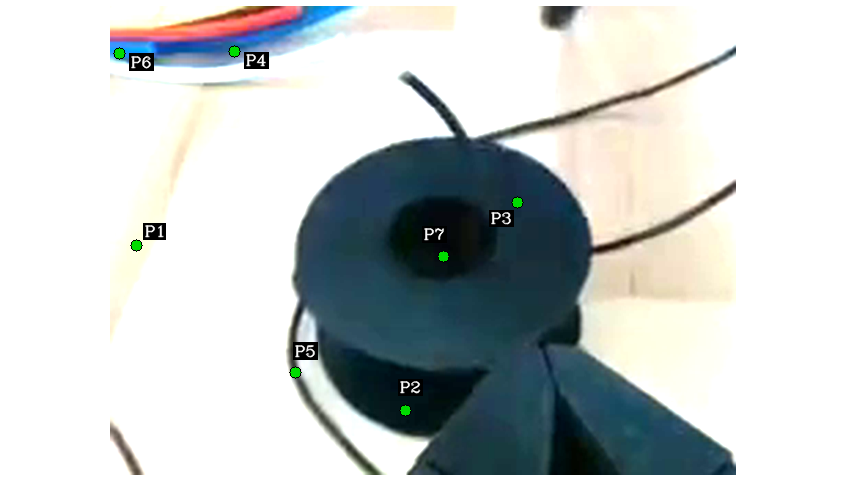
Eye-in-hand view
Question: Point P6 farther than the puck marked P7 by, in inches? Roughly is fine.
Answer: 3 in.

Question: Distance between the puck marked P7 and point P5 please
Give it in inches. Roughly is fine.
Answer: 2 in.

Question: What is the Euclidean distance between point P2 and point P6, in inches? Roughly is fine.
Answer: 7 in.

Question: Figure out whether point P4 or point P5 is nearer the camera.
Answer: Point P5.

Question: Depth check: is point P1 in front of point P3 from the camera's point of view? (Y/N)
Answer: N.

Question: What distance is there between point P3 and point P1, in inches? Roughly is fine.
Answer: 4 in.

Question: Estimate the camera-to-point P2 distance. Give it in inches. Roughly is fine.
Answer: 8 in.

